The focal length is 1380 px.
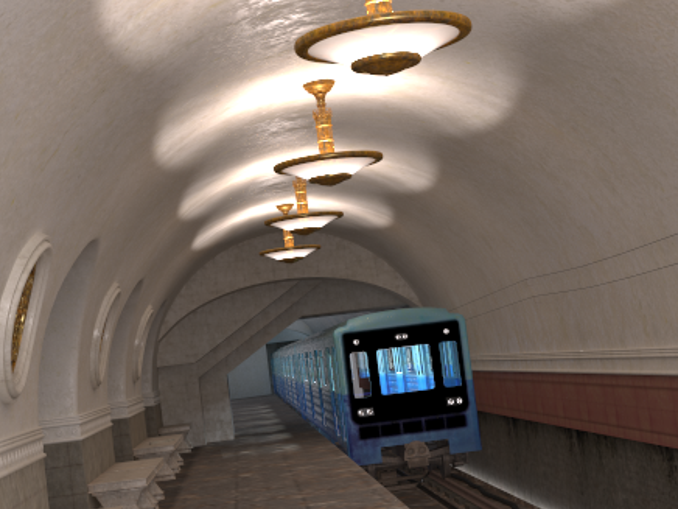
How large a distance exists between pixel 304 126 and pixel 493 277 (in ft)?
17.3

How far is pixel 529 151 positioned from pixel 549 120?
1.32 meters

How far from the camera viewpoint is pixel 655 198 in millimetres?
11454

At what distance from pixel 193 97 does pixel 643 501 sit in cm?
660

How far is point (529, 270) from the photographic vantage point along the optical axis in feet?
55.8

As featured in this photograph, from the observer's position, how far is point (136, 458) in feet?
67.2

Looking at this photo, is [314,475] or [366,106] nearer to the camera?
[366,106]

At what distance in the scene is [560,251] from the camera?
15166 millimetres

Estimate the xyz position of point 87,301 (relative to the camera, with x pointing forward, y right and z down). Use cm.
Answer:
(1393, -254, 47)

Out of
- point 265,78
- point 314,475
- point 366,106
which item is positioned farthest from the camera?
point 314,475

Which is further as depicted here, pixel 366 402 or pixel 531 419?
pixel 366 402

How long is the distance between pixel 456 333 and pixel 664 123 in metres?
12.3

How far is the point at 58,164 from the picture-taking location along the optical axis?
9205 mm

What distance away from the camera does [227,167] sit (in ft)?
52.9

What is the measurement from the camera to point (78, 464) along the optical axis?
1401 cm

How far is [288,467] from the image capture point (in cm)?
1966

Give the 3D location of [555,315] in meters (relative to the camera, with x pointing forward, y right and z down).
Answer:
(16.59, 2.60, 0.73)

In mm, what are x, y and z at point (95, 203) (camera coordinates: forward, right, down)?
(11516, -2037, -429)

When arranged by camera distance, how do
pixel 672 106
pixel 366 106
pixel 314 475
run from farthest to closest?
pixel 314 475 > pixel 366 106 > pixel 672 106

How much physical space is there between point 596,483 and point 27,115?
10384 millimetres

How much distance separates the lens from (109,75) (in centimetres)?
868

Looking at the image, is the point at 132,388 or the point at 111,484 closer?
the point at 111,484

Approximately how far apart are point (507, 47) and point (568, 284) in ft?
17.6
